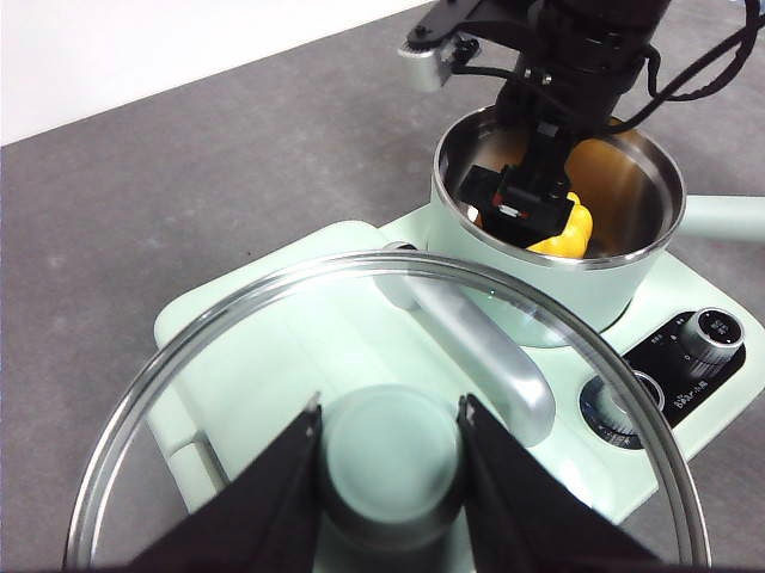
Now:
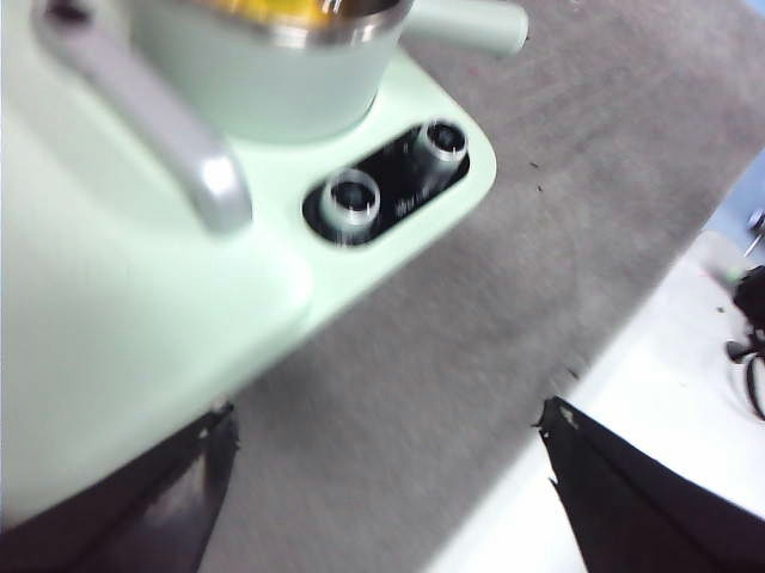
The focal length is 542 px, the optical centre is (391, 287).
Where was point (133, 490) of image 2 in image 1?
on the gripper
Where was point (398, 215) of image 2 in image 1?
[677, 407]
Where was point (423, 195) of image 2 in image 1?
[701, 386]
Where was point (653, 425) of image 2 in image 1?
out of view
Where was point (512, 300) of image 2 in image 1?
out of view
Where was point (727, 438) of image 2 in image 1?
out of view
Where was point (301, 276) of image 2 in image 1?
[603, 481]
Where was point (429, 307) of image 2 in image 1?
[716, 504]
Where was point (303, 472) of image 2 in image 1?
out of view
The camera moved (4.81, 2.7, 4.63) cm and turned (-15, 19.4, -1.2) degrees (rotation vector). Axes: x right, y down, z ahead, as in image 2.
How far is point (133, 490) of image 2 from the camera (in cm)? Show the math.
Match in image 1: it moves with the camera, so can't triangulate
Estimated depth ~ 8.5 cm
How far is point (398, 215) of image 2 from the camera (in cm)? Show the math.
Match in image 1: (677, 407)
Lens distortion: small
Without the rotation = (677, 407) rotated by (15, -19.4, 1.2) degrees = (466, 260)
Shift in x = 466 - 398 = 68 px
Pixels from centre = 466 - 391 = 75 px
Depth = (focal length * move right - pixels from centre * move ahead) / shift = (542 * 4.81 - 75 * 4.63) / 68 = (2607.02 - 347.25) / 68 = 2259.77 / 68 = 33.2 cm
